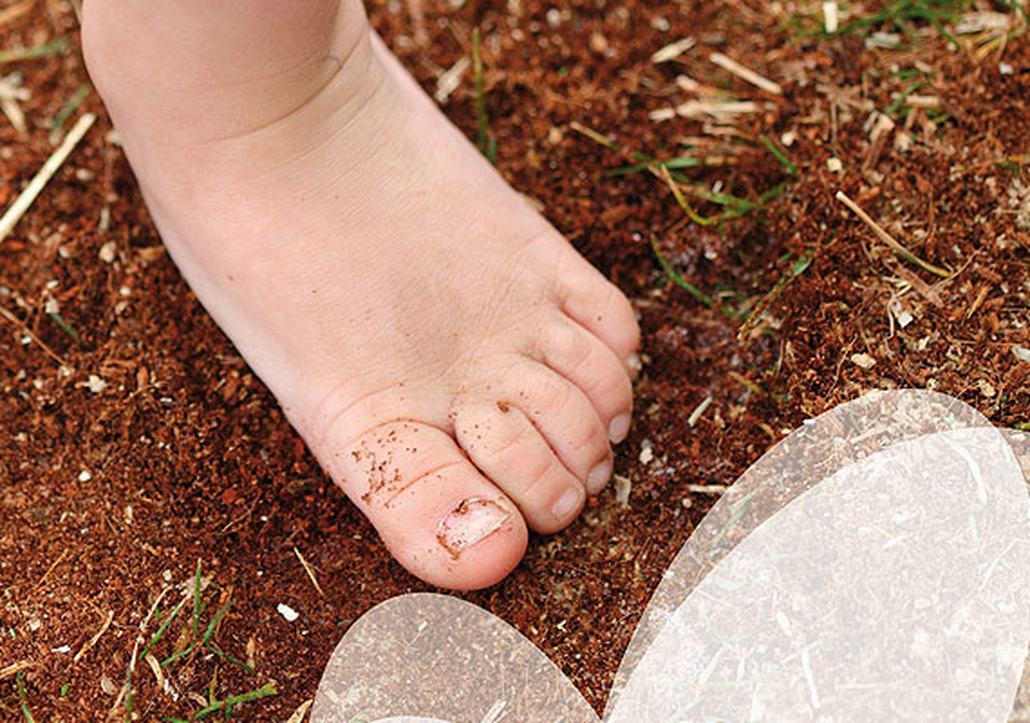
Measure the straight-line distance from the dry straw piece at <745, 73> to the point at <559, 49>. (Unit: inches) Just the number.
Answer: 1.4
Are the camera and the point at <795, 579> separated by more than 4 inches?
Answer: Yes
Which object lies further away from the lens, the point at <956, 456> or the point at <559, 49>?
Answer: point at <559, 49>
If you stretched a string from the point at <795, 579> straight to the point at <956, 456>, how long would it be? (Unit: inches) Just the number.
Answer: 1.1
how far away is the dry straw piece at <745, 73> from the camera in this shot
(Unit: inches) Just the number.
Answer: 11.1
